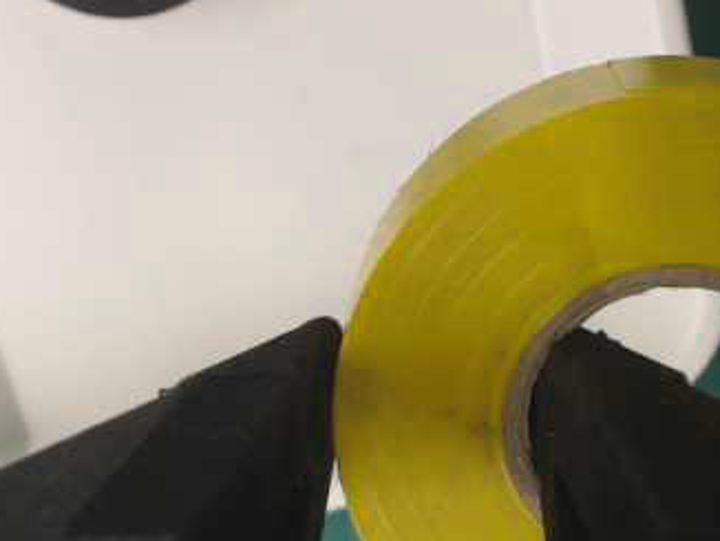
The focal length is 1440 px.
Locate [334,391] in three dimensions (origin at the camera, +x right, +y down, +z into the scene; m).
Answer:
(-0.003, 0.013, 0.148)

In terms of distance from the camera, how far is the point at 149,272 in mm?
374

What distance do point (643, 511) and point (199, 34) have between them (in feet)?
0.92

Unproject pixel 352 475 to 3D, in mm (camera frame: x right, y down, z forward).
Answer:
(-1, 22, 150)

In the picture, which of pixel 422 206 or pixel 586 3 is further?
pixel 586 3

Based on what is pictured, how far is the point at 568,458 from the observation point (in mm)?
128

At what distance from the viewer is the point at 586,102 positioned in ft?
0.44

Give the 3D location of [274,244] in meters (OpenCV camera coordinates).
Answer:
(-0.022, -0.007, 0.377)

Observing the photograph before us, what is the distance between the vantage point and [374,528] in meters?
0.15

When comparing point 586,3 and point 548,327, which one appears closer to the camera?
point 548,327

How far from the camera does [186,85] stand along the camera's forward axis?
0.36 metres

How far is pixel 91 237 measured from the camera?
1.210 ft

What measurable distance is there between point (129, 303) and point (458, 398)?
240mm

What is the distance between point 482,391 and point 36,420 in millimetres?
255

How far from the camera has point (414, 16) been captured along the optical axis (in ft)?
1.21

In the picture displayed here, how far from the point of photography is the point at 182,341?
1.247 ft

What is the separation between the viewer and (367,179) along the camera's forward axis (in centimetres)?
37.7

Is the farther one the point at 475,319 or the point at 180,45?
the point at 180,45

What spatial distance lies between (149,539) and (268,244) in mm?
286

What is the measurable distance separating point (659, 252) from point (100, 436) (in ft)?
0.19
